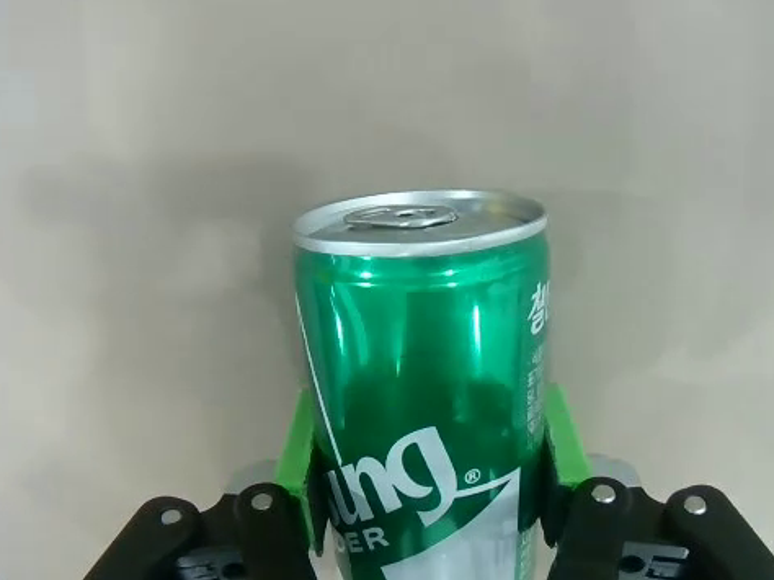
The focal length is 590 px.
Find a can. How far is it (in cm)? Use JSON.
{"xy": [423, 285], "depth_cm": 9.9}
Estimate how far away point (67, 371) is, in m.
0.160
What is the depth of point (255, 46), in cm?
13.1
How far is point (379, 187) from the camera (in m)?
0.138
